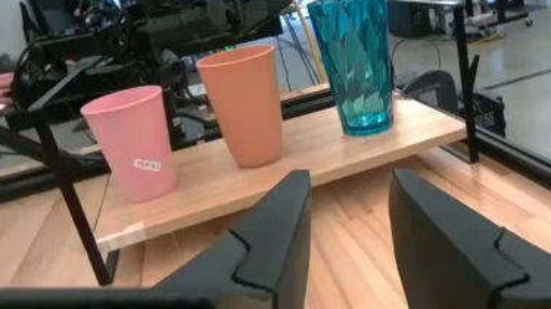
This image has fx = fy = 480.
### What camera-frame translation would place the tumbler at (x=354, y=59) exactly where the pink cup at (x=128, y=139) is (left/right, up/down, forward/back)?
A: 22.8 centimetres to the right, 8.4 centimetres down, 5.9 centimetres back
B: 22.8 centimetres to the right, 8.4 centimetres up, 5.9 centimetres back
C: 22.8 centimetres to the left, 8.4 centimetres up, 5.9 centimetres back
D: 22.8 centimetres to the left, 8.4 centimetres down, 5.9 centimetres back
D

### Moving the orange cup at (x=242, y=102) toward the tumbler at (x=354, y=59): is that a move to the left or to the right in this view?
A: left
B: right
B

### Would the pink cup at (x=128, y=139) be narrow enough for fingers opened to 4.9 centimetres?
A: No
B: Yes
A

